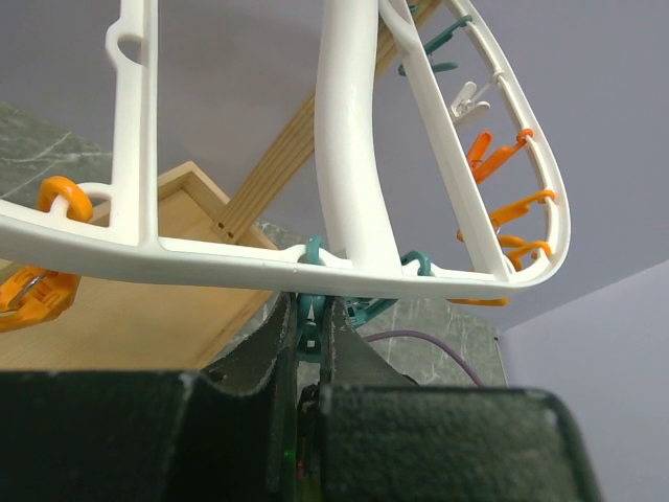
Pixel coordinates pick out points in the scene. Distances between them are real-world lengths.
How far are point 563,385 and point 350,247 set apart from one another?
0.97m

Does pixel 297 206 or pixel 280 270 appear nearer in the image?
pixel 280 270

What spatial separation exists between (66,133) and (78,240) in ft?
2.06

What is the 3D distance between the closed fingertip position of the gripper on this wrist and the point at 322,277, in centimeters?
2.6

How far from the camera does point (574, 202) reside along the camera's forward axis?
0.72 m

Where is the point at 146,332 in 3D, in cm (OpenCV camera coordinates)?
(-23.5, 9.9, 51.3)

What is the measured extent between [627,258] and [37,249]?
1010 millimetres

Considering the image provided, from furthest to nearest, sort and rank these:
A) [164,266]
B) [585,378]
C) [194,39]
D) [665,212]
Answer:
[585,378] → [665,212] → [194,39] → [164,266]

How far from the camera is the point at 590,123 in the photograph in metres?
0.59

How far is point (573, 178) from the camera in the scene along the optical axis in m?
0.67

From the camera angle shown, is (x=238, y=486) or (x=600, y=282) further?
(x=600, y=282)

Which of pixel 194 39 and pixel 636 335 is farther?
pixel 636 335

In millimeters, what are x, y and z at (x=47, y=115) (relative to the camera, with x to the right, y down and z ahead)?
(-410, -198, 581)

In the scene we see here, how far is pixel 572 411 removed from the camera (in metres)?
0.87

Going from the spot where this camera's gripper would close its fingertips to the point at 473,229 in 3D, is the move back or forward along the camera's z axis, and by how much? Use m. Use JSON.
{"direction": "forward", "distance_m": 0.056}

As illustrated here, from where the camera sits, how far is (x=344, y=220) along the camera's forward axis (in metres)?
0.15

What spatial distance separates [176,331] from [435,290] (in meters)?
0.46

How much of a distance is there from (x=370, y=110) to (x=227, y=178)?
1.781 feet

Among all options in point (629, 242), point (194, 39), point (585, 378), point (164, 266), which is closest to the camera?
point (164, 266)

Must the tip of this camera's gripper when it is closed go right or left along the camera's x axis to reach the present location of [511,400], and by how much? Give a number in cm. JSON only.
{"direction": "right", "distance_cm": 2.1}

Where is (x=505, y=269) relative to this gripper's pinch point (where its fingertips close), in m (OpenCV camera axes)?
(0.087, -0.010, 0.042)

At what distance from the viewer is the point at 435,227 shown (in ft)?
2.53

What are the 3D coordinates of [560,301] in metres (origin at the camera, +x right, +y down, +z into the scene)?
(0.545, 0.115, 0.971)

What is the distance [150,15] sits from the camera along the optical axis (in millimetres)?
132

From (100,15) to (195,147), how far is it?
200 millimetres

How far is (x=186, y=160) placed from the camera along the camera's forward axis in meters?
0.65

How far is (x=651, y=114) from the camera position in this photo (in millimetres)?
578
